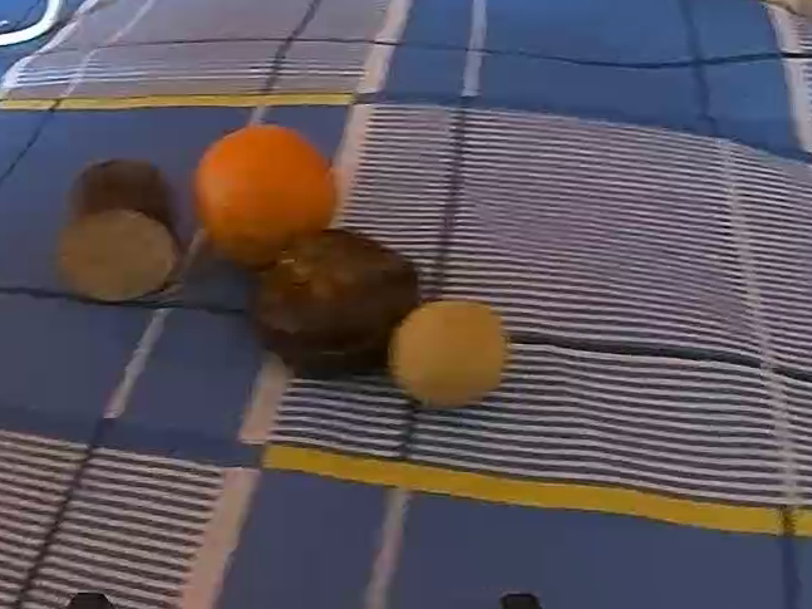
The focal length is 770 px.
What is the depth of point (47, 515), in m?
0.183
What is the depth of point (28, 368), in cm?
21.5
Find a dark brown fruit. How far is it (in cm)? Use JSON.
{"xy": [335, 291], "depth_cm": 18.7}
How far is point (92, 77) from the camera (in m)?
0.317
